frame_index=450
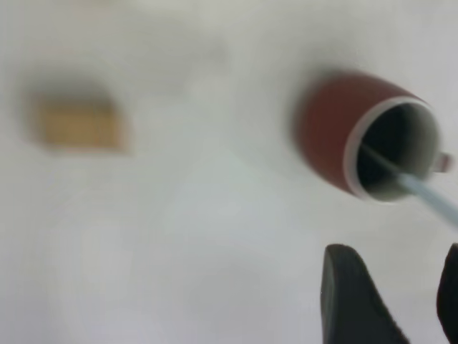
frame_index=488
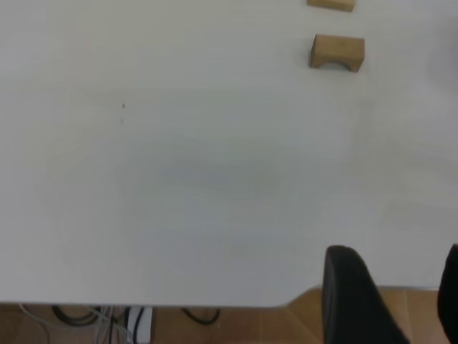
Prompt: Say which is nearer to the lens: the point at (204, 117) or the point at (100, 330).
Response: the point at (204, 117)

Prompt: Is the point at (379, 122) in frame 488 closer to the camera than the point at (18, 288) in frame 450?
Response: no

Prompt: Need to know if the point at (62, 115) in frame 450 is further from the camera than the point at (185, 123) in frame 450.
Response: no

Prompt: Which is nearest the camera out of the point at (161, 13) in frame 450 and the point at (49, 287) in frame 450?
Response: the point at (161, 13) in frame 450

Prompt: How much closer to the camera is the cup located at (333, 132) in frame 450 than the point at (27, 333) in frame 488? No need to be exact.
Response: 861 mm

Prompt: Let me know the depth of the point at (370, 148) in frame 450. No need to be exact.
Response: about 366 mm

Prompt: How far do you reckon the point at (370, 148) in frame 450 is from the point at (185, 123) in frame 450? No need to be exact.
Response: about 154 mm

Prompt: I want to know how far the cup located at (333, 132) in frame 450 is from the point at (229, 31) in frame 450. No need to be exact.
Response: about 110 mm

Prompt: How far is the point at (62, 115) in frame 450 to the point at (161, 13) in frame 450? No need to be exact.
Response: about 100 mm

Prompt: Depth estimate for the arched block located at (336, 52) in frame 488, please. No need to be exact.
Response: about 533 mm

